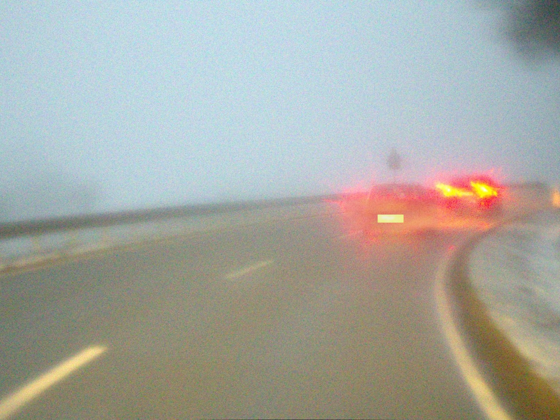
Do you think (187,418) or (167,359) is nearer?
(187,418)

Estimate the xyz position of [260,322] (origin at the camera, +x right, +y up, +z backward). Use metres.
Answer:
(-0.21, -1.21, -13.01)

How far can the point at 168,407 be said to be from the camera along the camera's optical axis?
322 inches

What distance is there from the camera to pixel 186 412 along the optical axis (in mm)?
8070

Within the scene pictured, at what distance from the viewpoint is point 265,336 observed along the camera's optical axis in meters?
11.8

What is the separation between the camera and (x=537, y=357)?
402 inches

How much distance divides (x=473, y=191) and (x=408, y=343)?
31026mm

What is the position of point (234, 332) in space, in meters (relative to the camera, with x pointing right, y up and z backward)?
(-0.46, -1.23, -12.11)

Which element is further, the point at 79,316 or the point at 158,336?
the point at 79,316

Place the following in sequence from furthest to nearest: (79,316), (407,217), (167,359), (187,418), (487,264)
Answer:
(407,217)
(487,264)
(79,316)
(167,359)
(187,418)

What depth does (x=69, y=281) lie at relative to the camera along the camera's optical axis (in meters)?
17.3

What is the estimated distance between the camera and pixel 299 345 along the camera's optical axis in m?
11.5

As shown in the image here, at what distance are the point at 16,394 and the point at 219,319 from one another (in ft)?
16.0

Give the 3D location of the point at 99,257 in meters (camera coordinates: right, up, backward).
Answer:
(-3.34, -0.87, -22.22)

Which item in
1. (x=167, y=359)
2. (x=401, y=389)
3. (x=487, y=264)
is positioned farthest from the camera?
(x=487, y=264)

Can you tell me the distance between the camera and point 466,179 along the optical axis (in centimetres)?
4210

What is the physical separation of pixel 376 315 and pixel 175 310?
2.31m

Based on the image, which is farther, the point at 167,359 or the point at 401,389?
the point at 167,359

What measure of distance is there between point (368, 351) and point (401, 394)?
88.0 inches

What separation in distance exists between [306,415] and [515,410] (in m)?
1.43

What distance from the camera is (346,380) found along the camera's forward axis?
949 cm

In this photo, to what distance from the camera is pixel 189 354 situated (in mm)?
10529

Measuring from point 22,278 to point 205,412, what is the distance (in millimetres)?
11012
